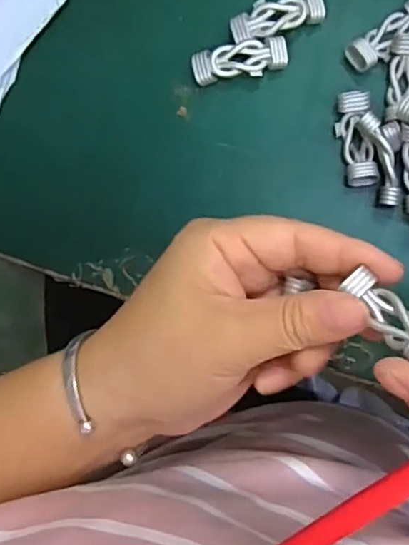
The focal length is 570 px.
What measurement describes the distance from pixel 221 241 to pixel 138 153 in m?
0.096

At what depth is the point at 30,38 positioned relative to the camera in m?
0.293

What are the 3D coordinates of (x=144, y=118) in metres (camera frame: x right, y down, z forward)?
(-0.029, -0.078, 0.290)

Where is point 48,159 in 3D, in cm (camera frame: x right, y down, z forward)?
(-7.8, -5.8, 30.0)

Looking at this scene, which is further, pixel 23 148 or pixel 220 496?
pixel 23 148

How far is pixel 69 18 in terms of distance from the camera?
29.2cm

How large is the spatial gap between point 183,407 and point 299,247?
74 mm

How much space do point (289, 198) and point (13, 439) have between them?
16.2 cm

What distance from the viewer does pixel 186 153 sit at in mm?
288

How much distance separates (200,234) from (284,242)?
3.3cm

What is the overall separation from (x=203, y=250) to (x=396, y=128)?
11.4 cm

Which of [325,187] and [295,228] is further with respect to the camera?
[325,187]

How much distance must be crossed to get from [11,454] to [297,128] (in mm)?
190

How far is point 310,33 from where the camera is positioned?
277 mm

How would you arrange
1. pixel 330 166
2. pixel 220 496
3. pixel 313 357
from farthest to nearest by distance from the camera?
pixel 330 166 > pixel 220 496 > pixel 313 357

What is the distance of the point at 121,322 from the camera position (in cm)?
22.4

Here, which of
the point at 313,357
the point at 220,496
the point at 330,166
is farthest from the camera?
the point at 330,166

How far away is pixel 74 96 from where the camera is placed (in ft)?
0.968

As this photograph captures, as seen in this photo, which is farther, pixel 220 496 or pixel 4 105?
pixel 4 105

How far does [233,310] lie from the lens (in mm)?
203

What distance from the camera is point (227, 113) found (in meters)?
0.285

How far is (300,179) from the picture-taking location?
280 millimetres

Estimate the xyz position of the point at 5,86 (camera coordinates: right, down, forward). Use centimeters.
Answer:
(-9.9, -9.5, 29.9)
